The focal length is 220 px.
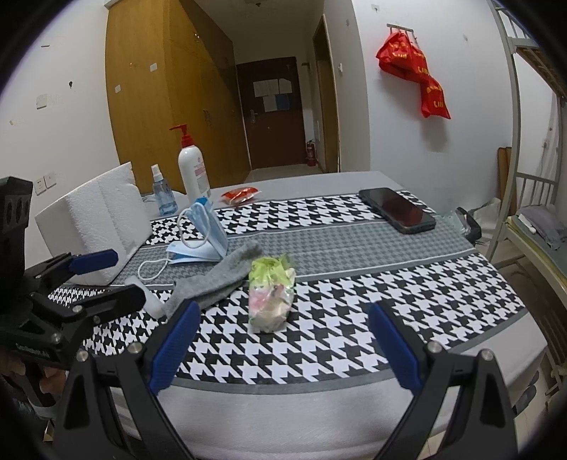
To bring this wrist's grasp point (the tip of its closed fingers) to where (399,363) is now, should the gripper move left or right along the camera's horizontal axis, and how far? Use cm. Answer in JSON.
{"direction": "right", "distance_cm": 4.7}

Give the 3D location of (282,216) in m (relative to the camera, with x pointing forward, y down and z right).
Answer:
(0.384, -0.044, -0.003)

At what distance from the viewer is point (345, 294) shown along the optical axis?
0.214 metres

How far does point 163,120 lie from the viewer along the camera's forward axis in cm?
117.3

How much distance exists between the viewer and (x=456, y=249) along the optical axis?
0.239 meters

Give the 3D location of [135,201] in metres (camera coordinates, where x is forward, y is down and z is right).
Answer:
(0.345, -0.076, -0.288)

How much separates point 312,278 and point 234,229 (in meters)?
0.180

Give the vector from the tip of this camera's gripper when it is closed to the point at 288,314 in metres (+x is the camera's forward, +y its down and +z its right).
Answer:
(0.055, 0.029, 0.003)

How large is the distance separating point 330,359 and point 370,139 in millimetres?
1345

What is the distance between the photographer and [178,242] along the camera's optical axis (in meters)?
0.309

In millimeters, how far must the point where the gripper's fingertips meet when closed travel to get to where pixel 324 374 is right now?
76

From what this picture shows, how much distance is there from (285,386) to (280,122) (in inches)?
155.81

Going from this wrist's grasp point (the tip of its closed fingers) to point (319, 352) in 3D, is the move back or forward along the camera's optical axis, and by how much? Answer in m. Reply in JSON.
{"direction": "forward", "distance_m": 0.033}

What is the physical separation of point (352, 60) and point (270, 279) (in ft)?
5.287

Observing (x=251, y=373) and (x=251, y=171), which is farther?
(x=251, y=171)

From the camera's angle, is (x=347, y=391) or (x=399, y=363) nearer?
(x=399, y=363)

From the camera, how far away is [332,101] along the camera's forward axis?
2271 millimetres

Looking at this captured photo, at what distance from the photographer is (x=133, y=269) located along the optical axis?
0.299 m

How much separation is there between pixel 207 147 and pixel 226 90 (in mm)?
1312

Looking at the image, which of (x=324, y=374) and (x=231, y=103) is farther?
(x=231, y=103)

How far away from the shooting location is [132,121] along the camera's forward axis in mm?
1145

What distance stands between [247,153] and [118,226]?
3.688 m

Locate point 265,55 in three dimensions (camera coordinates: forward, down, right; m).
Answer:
(2.718, -3.215, -0.323)

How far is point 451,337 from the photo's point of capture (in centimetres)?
14.1

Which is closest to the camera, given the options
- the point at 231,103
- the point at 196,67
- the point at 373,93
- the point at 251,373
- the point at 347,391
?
the point at 347,391

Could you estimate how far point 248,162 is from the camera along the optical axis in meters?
3.691

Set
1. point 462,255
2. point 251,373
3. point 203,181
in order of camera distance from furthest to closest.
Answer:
point 203,181
point 462,255
point 251,373
